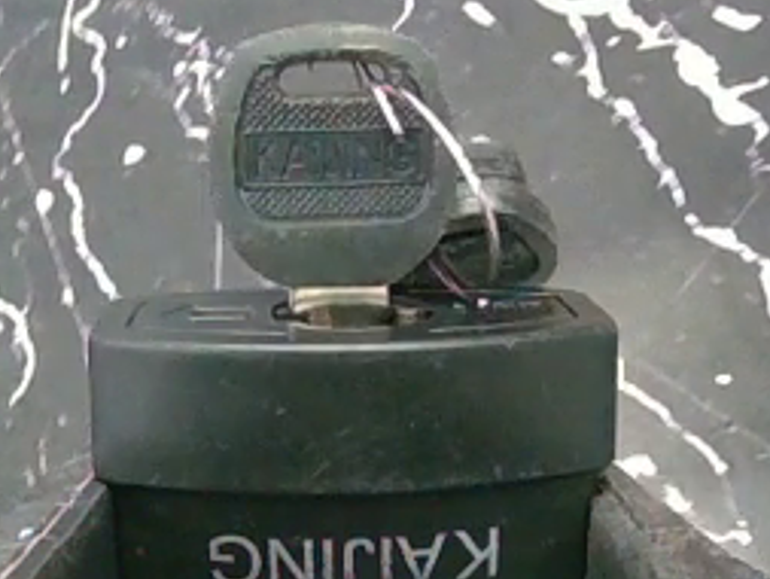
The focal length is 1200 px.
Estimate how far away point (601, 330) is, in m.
0.127
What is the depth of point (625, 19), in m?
0.323
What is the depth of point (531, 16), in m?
0.327
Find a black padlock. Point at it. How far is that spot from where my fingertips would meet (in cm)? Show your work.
Where the fingertips would meet: pixel (355, 489), depth ~ 14.9 cm
Black padlock: pixel (354, 504), depth ~ 12.4 cm
Ahead = object depth - fingertip depth = 12.4 - 14.9 = -2.5 cm
Right of the fingertips ~ 0.0 cm
Down from the fingertips ~ -0.2 cm
Straight-line distance = sqrt(ahead**2 + right**2 + down**2) = sqrt((-2.5)**2 + 0.0**2 + (-0.2)**2) = 2.5 cm
